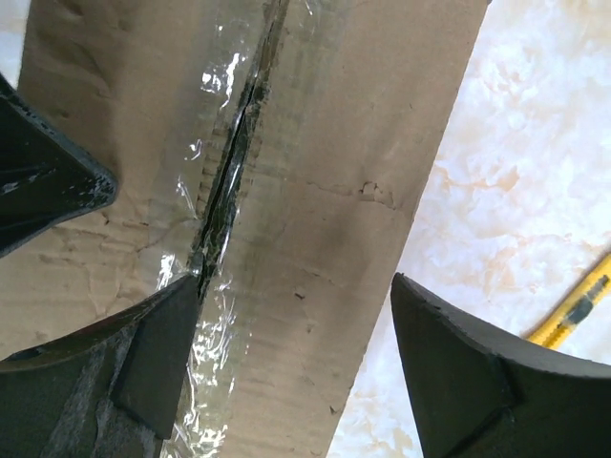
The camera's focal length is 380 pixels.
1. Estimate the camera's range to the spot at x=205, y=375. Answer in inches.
6.9 in.
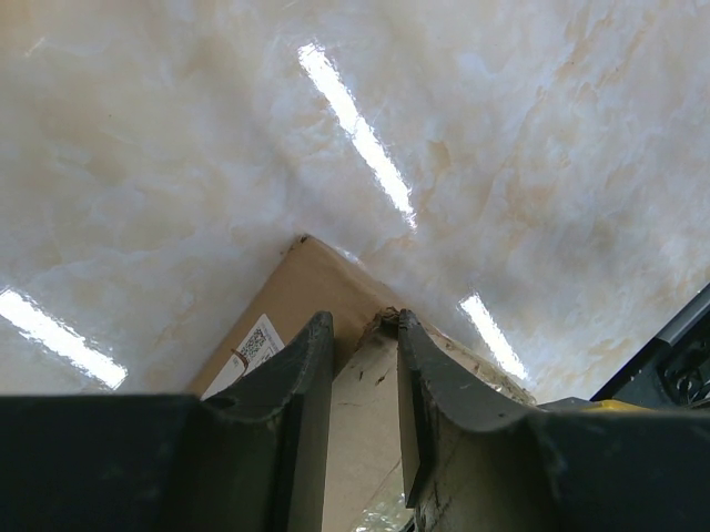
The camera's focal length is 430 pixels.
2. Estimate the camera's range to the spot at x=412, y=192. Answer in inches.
9.8 in.
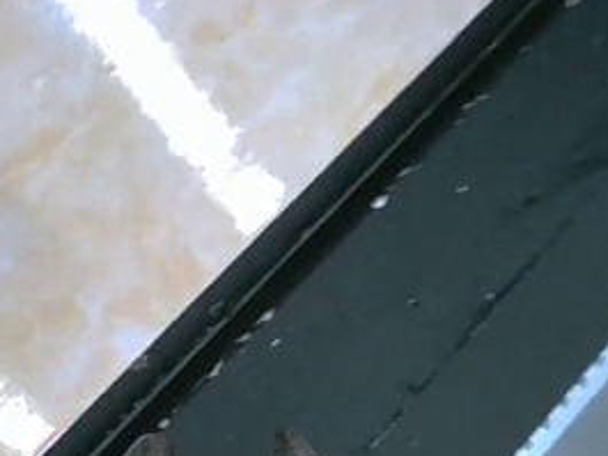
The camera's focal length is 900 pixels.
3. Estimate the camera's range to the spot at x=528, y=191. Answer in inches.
13.0 in.
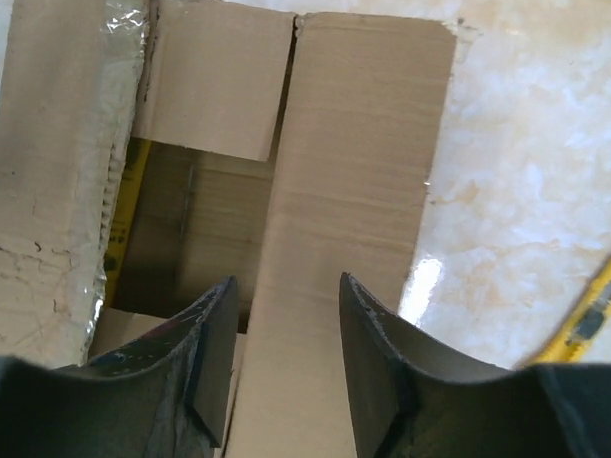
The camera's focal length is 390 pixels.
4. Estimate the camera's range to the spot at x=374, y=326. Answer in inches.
3.7 in.
